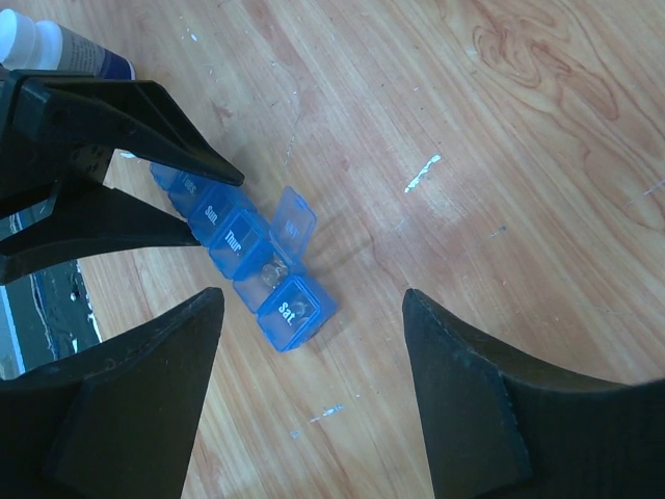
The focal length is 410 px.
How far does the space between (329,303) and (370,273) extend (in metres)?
0.028

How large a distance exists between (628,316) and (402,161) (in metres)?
0.127

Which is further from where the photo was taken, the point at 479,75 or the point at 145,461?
the point at 479,75

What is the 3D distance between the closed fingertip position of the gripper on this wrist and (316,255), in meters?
0.098

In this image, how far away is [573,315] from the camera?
7.09 inches

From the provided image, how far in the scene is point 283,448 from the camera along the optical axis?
0.248 meters

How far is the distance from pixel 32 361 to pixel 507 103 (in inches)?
17.94

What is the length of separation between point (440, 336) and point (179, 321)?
6.9cm

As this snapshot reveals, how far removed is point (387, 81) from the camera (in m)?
0.231

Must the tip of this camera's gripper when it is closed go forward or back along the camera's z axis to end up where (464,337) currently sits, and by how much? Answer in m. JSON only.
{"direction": "back", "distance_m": 0.052}

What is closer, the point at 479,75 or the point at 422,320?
the point at 422,320

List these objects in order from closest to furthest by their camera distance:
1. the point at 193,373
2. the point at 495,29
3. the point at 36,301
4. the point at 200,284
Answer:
the point at 193,373 < the point at 495,29 < the point at 200,284 < the point at 36,301

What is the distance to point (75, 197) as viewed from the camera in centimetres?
24.2

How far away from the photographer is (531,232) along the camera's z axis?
0.190 metres

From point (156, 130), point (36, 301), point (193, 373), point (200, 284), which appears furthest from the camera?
point (36, 301)

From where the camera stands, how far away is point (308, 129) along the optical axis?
255 mm

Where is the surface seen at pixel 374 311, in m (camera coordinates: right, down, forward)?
(0.025, 0.036, 0.225)

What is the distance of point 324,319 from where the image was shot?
0.747 feet

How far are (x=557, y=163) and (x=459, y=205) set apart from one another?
48 mm

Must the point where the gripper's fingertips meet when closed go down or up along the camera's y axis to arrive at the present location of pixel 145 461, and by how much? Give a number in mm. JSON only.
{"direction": "down", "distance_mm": 28}

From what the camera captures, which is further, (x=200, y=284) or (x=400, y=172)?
(x=200, y=284)

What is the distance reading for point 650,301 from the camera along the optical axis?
0.548 feet

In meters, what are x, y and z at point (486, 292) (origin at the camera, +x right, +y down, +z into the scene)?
(0.077, 0.022, 0.198)

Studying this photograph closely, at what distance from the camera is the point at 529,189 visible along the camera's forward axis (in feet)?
0.630

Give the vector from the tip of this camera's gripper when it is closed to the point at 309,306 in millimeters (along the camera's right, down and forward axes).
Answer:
(-5, 13, 71)

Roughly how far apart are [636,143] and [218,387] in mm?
271

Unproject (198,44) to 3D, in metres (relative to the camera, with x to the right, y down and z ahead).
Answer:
(-0.101, -0.156, 0.309)
